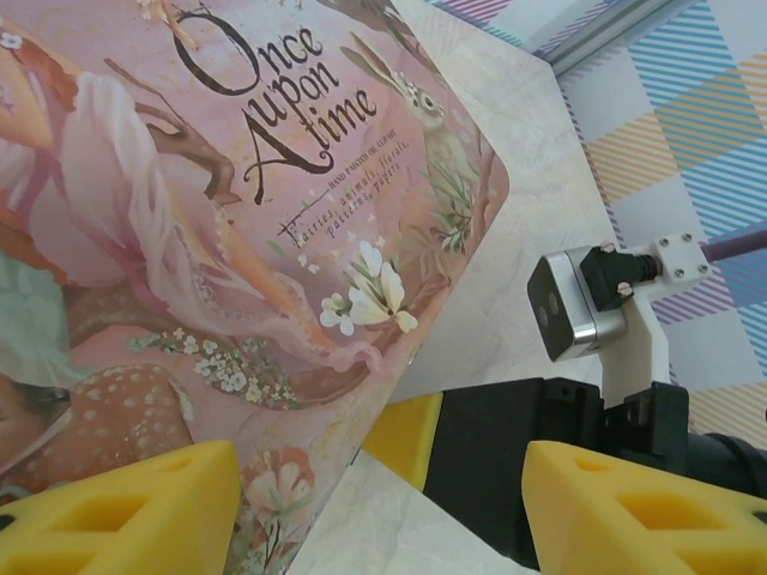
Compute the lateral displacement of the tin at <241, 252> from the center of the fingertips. 3.6cm left
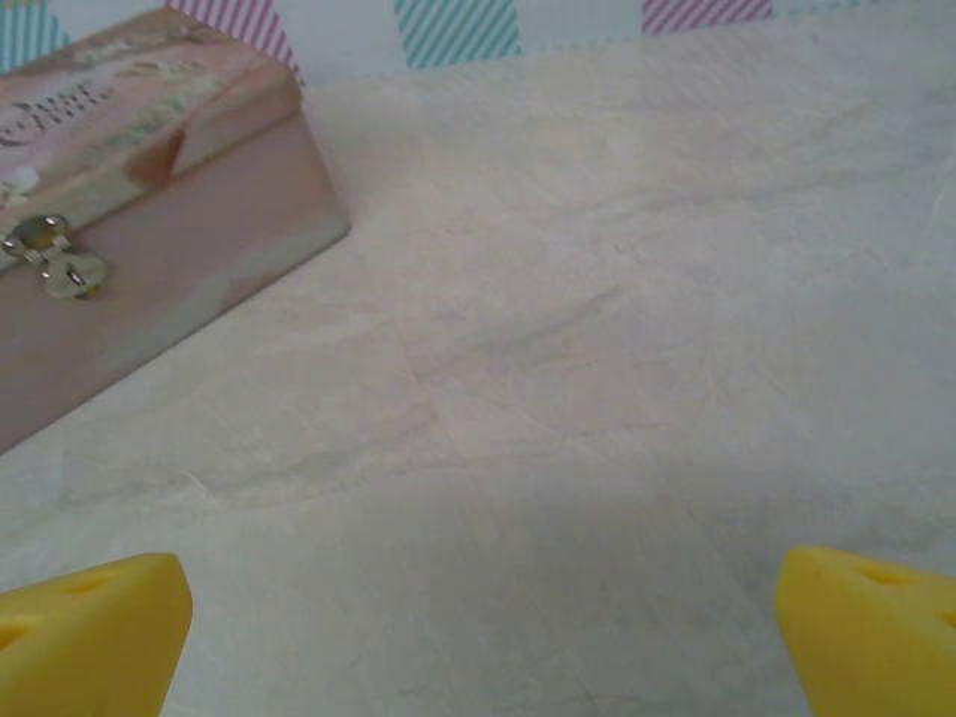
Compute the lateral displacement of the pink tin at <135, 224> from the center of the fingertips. 14.0cm left
